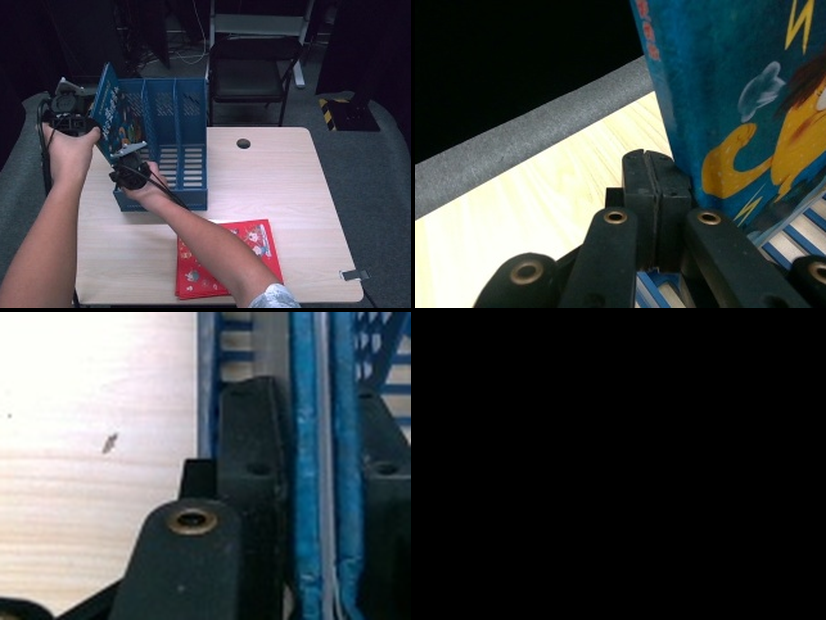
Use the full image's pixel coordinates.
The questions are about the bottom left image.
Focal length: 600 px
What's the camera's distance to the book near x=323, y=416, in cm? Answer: The depth is 8 cm.
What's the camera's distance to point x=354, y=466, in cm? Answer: The depth is 8 cm.
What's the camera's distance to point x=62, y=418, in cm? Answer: The depth is 40 cm.
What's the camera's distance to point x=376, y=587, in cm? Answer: The depth is 8 cm.
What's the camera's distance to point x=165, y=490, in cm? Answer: The depth is 39 cm.
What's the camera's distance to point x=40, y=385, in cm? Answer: The depth is 41 cm.
